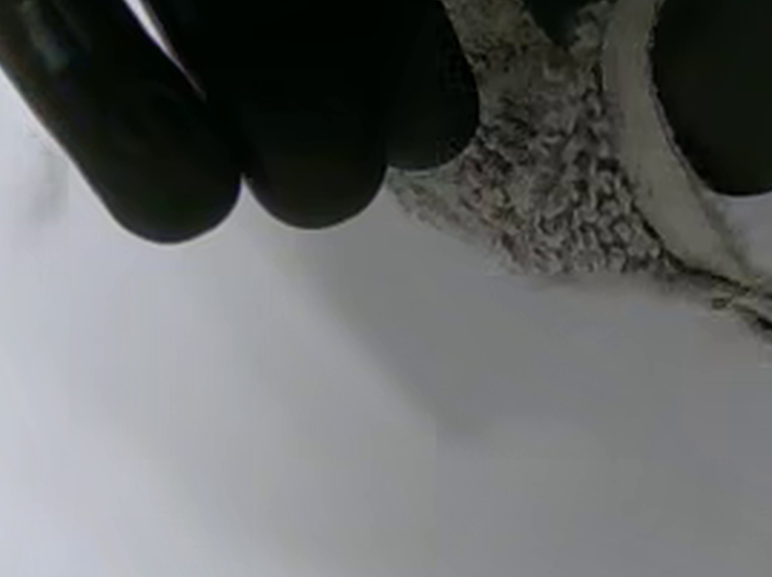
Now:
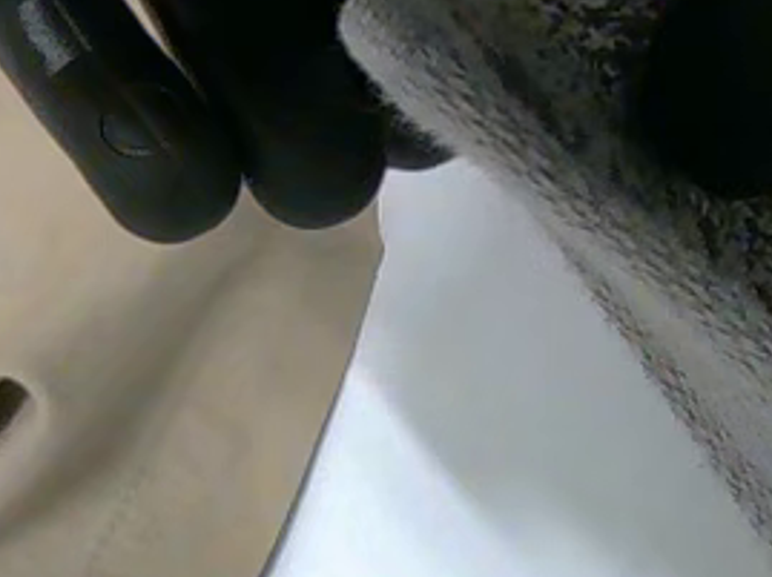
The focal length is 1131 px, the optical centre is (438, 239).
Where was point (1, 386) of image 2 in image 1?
out of view
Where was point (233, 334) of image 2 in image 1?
out of view
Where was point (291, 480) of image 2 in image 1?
out of view
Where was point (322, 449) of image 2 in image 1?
out of view
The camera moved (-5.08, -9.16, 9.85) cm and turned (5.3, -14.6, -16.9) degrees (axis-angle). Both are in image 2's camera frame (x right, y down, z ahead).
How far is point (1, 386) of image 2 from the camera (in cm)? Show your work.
Same point in image 1: out of view, so can't triangulate
Estimated depth ~ 20.5 cm
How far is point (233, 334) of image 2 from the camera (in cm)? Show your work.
Same point in image 1: out of view, so can't triangulate
Estimated depth ~ 21.8 cm
